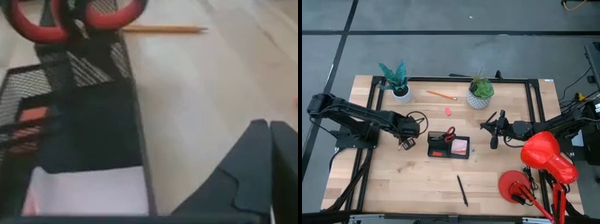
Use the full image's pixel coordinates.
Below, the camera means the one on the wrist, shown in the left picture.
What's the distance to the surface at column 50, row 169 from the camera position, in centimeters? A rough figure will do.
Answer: Around 28 centimeters.
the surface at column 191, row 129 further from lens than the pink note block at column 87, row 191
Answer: Yes.
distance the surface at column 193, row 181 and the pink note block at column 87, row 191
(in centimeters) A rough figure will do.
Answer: Around 7 centimeters.
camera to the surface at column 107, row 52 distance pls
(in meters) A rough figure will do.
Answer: Around 0.25 meters.
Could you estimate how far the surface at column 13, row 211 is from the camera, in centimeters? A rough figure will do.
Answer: Around 28 centimeters.
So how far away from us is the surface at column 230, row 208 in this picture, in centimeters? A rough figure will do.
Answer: Around 6 centimeters.
